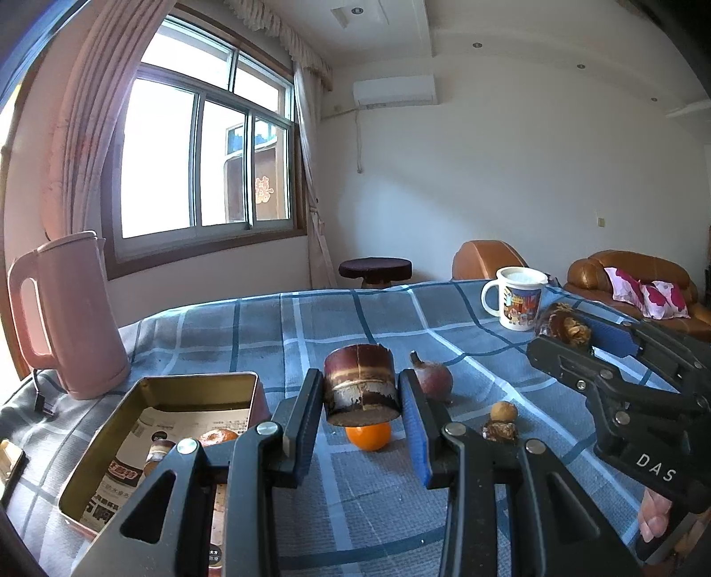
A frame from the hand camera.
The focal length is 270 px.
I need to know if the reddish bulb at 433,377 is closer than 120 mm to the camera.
no

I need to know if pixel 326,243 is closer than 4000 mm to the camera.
yes

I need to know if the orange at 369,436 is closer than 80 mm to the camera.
no

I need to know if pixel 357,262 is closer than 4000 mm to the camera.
yes

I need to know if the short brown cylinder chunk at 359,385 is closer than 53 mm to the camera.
no

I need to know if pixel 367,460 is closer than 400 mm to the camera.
yes

